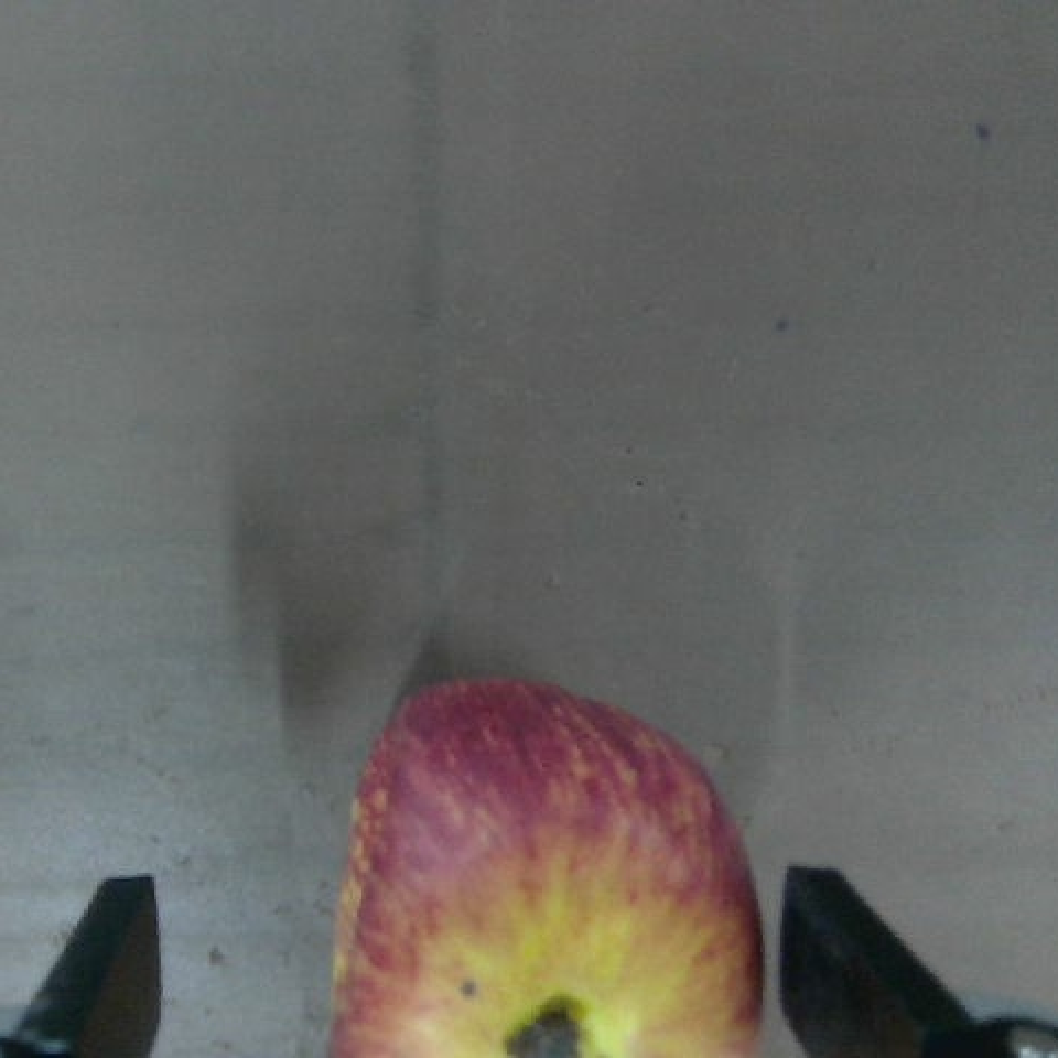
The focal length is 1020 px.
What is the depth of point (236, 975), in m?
0.190
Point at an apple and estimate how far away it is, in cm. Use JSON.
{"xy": [547, 898], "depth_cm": 12.4}
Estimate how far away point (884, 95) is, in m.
0.177
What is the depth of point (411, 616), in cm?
18.4
